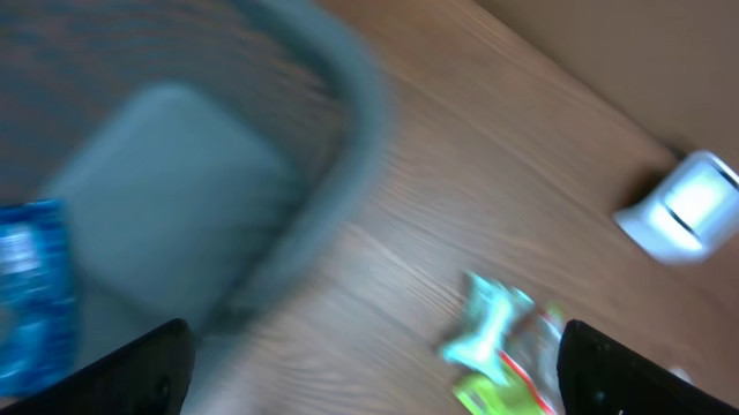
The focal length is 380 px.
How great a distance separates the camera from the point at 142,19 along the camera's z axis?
1.157 feet

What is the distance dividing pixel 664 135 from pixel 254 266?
63.2 cm

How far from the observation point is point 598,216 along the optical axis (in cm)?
55.2

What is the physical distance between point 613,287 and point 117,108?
0.695 m

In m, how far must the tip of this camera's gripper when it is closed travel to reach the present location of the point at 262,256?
0.360

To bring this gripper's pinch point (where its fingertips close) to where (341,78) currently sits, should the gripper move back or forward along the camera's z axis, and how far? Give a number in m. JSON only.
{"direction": "forward", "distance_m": 0.116}

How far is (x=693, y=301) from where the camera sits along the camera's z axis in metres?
0.562

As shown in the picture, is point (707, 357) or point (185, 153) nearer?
point (185, 153)

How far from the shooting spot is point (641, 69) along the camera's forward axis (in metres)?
0.512

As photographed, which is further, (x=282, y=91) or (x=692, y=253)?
(x=692, y=253)

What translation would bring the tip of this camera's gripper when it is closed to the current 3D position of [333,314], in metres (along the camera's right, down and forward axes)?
(-0.047, 0.099, 0.375)

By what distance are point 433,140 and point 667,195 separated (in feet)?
1.052

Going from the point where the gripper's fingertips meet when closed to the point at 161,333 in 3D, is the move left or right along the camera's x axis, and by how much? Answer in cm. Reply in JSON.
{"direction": "left", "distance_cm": 4.7}

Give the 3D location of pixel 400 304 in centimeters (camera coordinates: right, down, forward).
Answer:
(3.7, 12.5, 48.6)

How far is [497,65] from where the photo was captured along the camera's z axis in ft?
1.816

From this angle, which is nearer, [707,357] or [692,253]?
[692,253]

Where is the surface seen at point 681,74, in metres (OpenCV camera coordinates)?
(0.405, -0.175, 0.484)

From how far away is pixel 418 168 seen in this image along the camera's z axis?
20.18 inches

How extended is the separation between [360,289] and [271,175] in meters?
0.180

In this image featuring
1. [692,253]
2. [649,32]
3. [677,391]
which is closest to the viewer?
[677,391]

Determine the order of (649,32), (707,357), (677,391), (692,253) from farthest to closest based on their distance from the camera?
(707,357) → (692,253) → (649,32) → (677,391)

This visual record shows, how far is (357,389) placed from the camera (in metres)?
0.464

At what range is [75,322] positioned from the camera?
392mm

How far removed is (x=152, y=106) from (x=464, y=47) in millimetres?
424

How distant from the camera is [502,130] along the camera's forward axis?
54.2 cm

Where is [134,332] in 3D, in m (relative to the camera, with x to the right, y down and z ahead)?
(-0.258, 0.136, 0.405)

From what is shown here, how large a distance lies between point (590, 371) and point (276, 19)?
22.0cm
